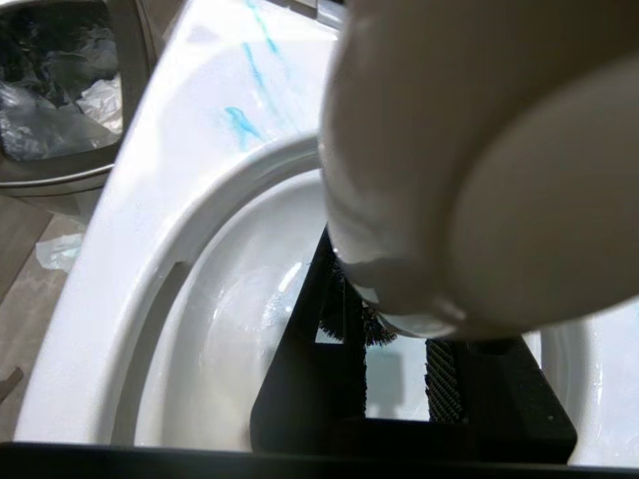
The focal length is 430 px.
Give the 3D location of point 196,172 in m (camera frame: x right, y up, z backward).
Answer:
(-0.077, 0.042, -0.275)

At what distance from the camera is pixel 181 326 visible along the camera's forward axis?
1.086 ft

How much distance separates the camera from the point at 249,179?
11.92 inches

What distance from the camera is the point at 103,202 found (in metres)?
0.273

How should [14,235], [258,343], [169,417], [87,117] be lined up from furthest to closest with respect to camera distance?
[14,235] → [87,117] → [258,343] → [169,417]

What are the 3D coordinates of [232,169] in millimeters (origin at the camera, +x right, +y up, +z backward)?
(-55, 45, -278)

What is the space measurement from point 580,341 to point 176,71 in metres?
0.317

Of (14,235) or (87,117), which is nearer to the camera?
(87,117)

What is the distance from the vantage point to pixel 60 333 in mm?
258

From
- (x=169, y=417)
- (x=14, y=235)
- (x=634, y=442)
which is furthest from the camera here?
(x=14, y=235)

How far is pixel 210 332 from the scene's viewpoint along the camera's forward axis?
35.7 cm

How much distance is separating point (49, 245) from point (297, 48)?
0.588 m

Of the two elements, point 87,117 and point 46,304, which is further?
point 46,304

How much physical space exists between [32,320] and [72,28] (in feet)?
1.447

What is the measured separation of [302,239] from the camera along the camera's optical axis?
392mm

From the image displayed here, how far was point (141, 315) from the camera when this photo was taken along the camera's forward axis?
0.274 meters

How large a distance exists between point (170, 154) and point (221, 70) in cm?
6.6

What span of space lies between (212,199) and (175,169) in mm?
29

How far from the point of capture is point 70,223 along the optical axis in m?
0.701

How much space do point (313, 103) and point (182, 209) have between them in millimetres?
109

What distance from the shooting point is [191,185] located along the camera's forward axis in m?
0.274

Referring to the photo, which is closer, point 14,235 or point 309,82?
point 309,82

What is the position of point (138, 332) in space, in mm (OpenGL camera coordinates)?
(-114, -58, -278)
